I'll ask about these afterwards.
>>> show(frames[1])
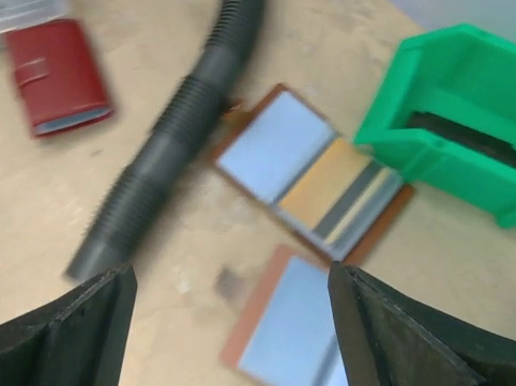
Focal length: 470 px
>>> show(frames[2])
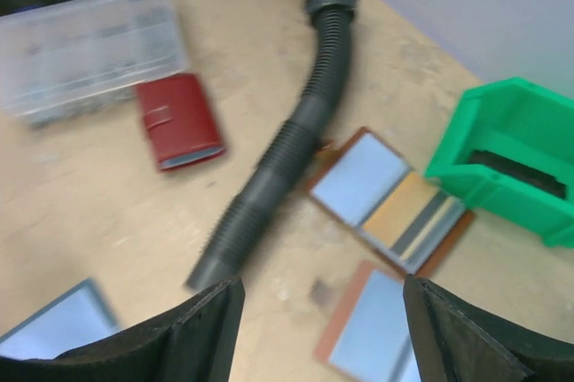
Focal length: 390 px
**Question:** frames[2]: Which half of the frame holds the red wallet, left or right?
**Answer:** Left.

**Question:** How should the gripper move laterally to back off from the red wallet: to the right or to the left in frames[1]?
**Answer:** Right.

